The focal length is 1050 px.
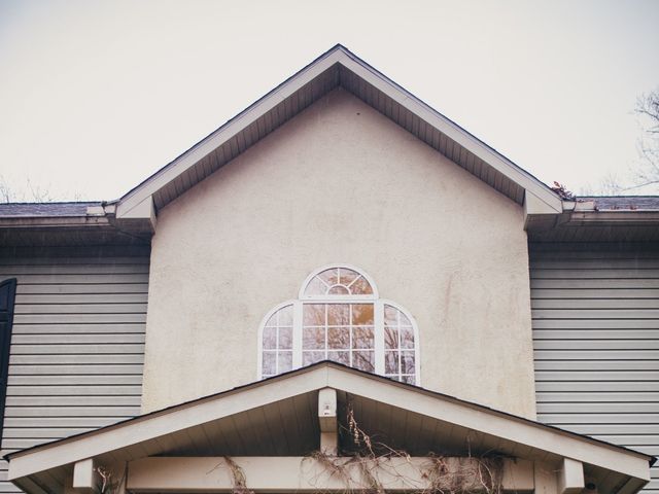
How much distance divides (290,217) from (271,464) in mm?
3893

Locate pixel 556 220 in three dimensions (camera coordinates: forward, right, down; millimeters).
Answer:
(12531, 2710, -313)

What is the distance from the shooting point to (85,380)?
1257 cm

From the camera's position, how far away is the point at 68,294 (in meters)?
13.1

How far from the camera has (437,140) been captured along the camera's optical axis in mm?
12898

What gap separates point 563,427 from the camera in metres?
12.1

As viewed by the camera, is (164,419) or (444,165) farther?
(444,165)

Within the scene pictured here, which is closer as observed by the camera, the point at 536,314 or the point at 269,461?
the point at 269,461

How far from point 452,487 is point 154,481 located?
2750 mm

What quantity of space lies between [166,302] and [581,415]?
198 inches

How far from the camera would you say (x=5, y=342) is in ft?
42.3

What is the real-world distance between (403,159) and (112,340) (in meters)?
4.20

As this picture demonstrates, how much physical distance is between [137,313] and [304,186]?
257cm

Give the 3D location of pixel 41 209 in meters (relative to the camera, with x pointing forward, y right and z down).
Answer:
(14.24, -3.90, -0.51)

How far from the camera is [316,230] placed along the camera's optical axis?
1272 centimetres

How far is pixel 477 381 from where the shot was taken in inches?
469

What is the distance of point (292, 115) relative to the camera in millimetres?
13203

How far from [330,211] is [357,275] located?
2.93 feet

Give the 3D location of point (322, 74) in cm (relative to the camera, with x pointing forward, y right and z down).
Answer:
(1293, -8, -212)

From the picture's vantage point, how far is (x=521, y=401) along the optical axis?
1180cm
